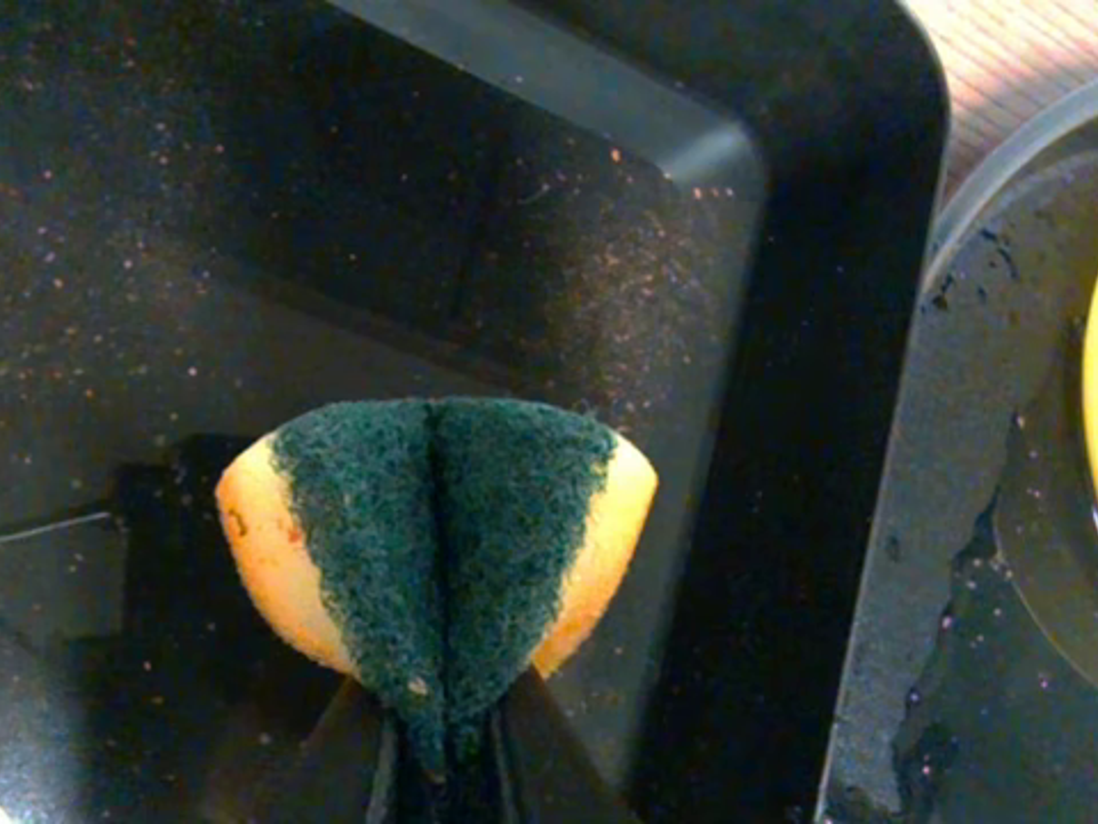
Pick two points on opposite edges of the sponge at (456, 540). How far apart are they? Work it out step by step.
Real size ≈ 4.0 cm
Edge pixels: (316, 413), (575, 648)
Apparent size = √((575 − 316)² + (648 − 413)²) = 350 px
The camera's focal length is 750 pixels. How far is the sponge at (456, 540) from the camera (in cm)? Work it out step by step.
Distance = focal length × real size ÷ apparent size = 750 × 4.0 ÷ 350 = 8.6 cm
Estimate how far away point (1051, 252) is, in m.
0.206
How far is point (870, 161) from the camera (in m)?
0.155
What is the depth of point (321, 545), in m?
0.080
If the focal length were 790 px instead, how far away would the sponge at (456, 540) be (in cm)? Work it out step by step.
Distance = focal length × real size ÷ apparent size = 790 × 4.0 ÷ 350 = 9.0 cm
